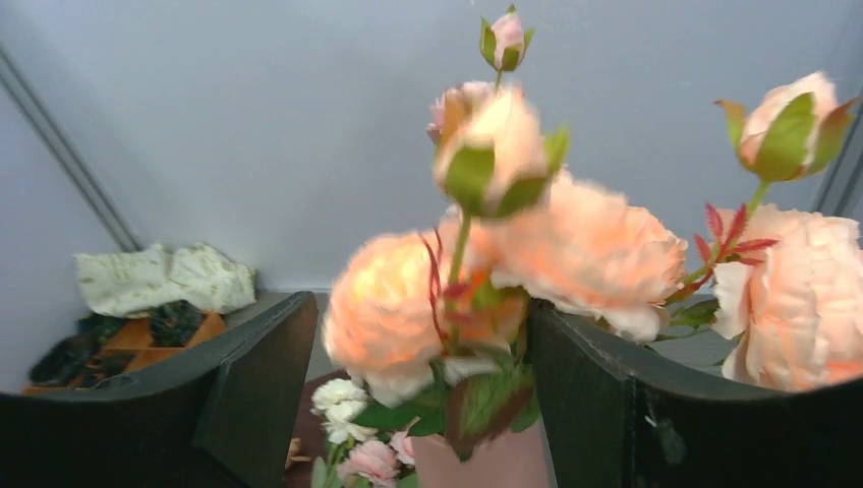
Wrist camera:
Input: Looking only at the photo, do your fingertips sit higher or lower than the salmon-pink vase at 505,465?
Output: higher
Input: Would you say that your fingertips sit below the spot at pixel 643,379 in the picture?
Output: no
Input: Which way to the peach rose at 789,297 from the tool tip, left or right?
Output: right
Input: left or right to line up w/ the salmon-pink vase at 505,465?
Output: right
